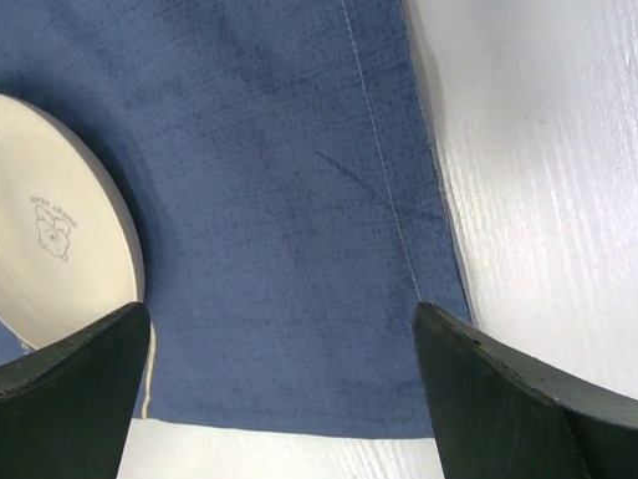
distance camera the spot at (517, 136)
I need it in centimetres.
19.7 cm

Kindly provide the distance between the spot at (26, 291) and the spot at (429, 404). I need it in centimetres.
36.6 cm

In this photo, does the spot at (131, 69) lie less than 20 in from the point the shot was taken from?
Yes

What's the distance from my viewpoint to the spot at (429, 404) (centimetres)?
13.4 cm

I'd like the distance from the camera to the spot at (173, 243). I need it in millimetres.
296 mm

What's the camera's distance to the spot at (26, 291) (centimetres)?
38.2 cm

